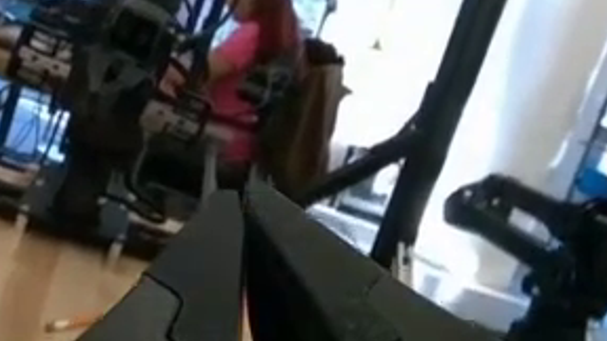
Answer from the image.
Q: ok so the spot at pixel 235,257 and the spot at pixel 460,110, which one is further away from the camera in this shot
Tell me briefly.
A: The spot at pixel 460,110, it's more distant.
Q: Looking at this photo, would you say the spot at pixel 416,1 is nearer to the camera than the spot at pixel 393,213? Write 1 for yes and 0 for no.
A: 0
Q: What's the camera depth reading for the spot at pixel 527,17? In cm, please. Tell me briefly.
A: Somewhere near 462.9 cm.
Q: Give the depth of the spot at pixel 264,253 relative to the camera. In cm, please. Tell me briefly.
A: It's about 8.8 cm away.
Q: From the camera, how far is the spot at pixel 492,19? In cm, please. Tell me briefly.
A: Roughly 80.9 cm from the viewpoint.
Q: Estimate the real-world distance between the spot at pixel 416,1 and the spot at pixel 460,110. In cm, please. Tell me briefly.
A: Just about 385.1 cm.
